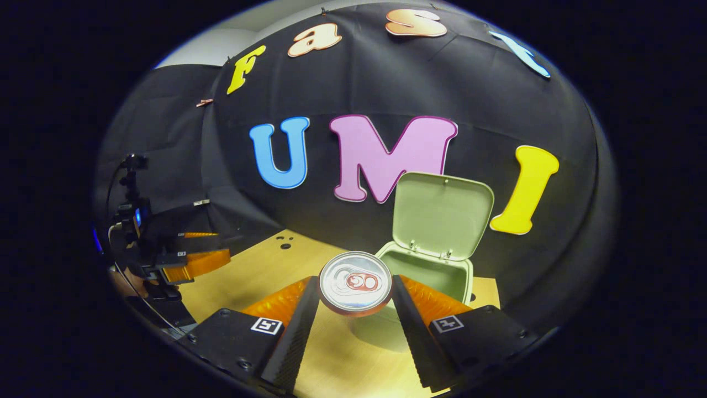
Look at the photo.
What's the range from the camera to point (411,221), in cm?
36.4
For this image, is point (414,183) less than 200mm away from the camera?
no
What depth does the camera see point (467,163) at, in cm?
36.5
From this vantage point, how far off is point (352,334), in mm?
368
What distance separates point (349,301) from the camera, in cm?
11.1
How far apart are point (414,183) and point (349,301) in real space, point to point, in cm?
27.3
